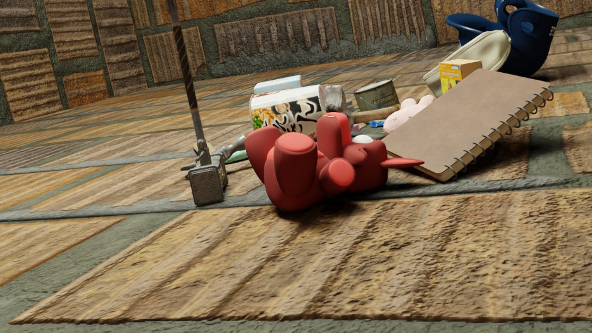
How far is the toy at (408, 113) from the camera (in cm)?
104.9
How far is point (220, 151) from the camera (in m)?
1.12
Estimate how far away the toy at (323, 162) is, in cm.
76.9
